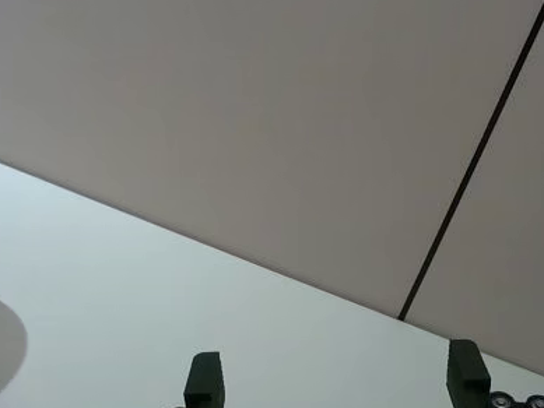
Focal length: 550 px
How much farther than the spot at pixel (325, 46) is the spot at pixel (305, 217) from the camera?
A. 2.2 inches
B. 3.9 inches
A. 2.2 inches
Tell me how far into the scene the spot at pixel (497, 326) sits, measured from the camera.
A. 14.1 inches
B. 4.6 inches
C. 6.7 inches
D. 9.7 inches
A. 14.1 inches
Is the spot at pixel (148, 403) set back farther from the camera than the spot at pixel (46, 18)?
A. No
B. Yes
A. No
Please report the distance between the lens and the spot at pixel (474, 386).
A. 6.0 inches
B. 3.7 inches
A. 6.0 inches
The spot at pixel (397, 14) — depth?
A. 11.6 inches
B. 7.7 inches
A. 11.6 inches
How distant is the spot at pixel (474, 386) from the spot at pixel (148, 403)?
A. 7.6 inches
B. 13.2 inches
C. 4.3 inches
A. 7.6 inches
Taking depth into account, what's the distance between the spot at pixel (497, 326) and the spot at pixel (325, 46)?
A. 16.7 inches
B. 8.5 inches
C. 33.1 inches
B. 8.5 inches
